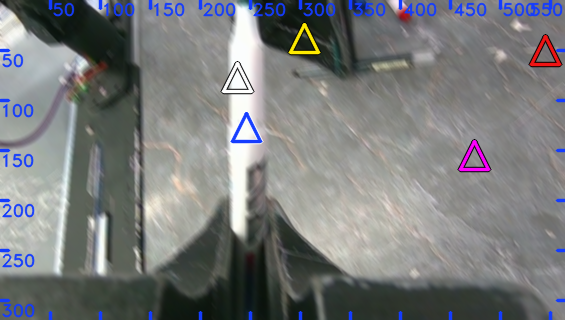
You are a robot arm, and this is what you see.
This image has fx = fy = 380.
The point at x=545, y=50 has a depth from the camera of 10.1 inches.
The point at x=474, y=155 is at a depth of 9.8 inches.
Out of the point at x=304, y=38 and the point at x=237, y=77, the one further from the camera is the point at x=304, y=38.
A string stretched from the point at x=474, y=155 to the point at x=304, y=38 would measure 5.6 inches.
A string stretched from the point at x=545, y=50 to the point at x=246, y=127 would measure 9.8 inches.
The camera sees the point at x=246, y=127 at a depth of 3.7 inches.
